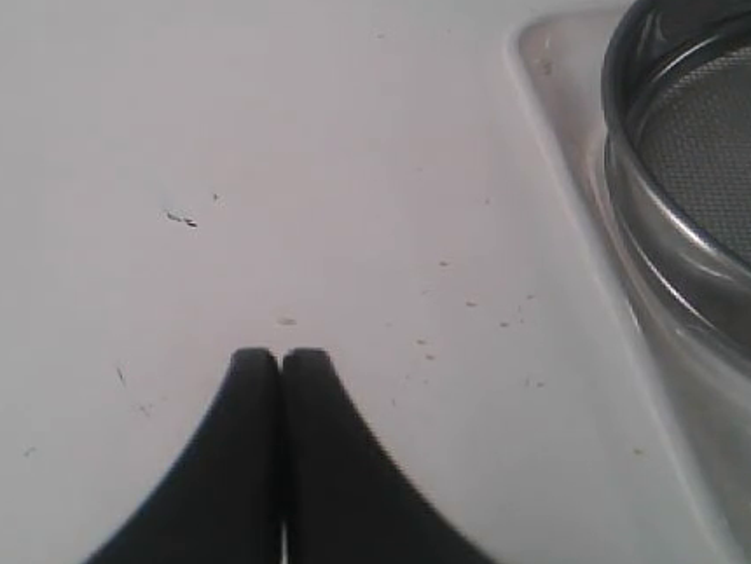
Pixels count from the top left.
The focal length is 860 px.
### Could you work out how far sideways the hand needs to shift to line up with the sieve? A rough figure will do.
My estimate is 172 millimetres to the right.

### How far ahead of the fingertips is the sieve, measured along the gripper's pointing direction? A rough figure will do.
Still 230 millimetres.

